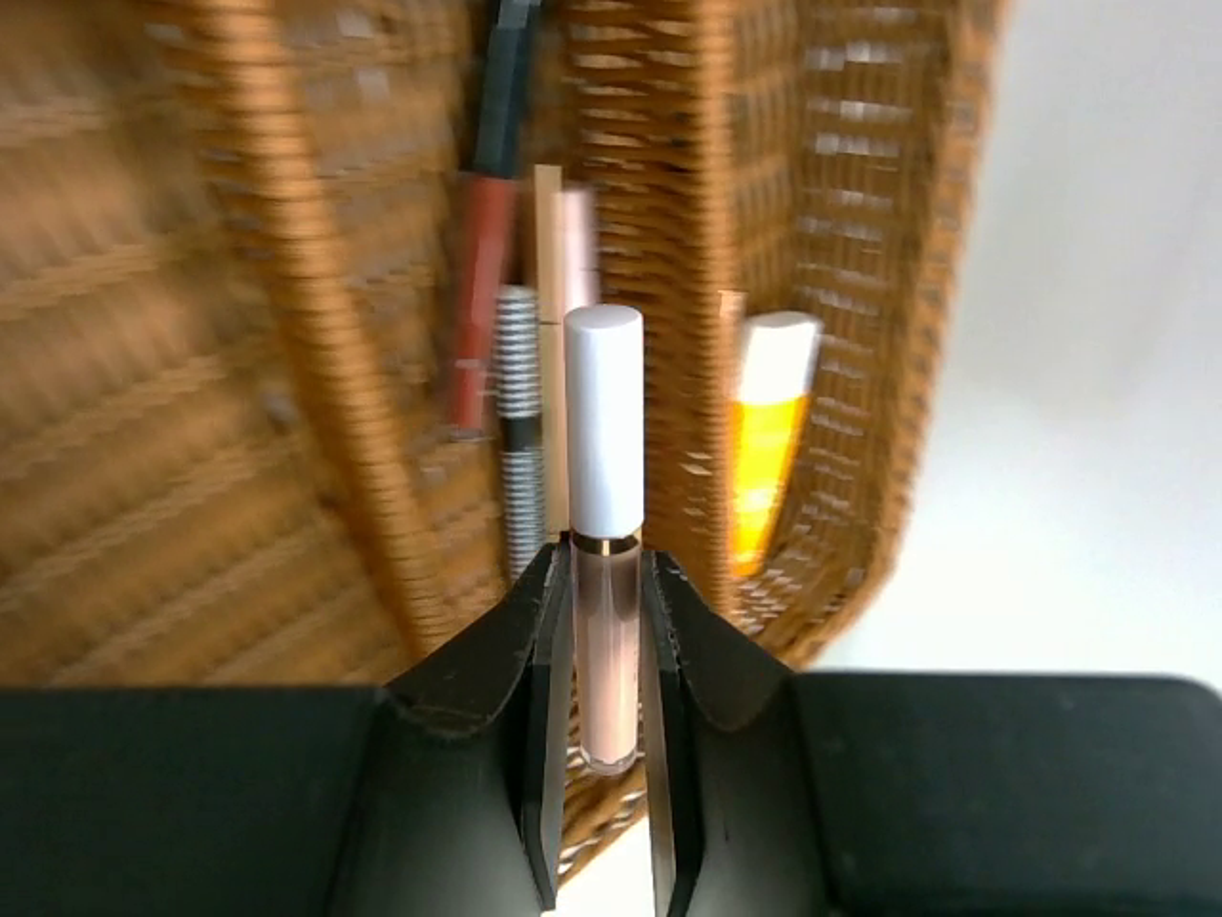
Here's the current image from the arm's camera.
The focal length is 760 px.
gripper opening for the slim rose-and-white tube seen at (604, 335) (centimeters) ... 1.2
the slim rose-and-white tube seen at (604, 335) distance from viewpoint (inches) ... 4.6
